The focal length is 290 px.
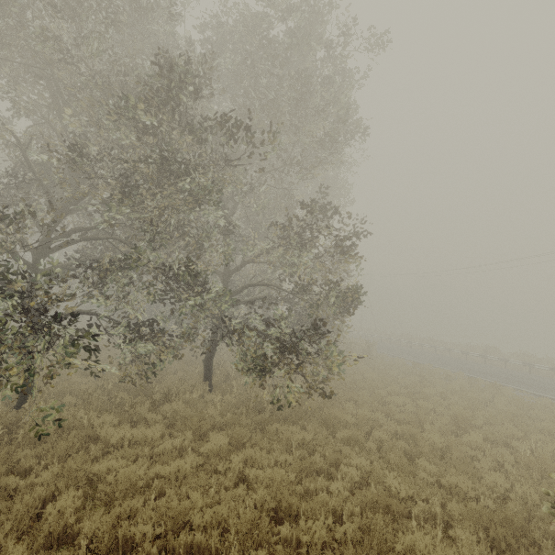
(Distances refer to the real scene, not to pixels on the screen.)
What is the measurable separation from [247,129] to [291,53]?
5048mm

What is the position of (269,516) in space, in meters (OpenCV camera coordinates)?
(-0.16, 4.52, 5.68)

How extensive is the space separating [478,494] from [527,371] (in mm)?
26741

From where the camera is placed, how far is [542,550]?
17.2 feet

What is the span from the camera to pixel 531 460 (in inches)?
308

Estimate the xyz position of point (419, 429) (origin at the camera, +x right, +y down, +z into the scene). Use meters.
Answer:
(4.47, 4.77, 9.30)

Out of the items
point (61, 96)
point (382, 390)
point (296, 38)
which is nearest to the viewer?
point (61, 96)

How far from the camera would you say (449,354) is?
34391 millimetres

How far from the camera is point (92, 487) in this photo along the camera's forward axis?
6276 mm

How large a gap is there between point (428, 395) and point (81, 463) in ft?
44.4

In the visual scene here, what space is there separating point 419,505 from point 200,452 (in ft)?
17.3

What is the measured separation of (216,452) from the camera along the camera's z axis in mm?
7234

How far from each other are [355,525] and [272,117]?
1215cm

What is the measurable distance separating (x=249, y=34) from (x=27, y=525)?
46.2ft

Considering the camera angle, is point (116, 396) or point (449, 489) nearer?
point (449, 489)

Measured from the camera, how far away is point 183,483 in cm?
599

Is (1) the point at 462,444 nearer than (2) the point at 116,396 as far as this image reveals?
Yes

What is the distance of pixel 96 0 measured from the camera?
729 centimetres

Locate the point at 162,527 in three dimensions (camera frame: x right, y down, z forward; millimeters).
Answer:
(-1847, 4027, 4828)

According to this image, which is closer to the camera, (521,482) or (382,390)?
(521,482)

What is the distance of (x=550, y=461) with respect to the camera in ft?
25.6

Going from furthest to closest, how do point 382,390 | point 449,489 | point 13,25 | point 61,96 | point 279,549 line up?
point 382,390 > point 61,96 > point 13,25 > point 449,489 > point 279,549

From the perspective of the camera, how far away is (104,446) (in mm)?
7411
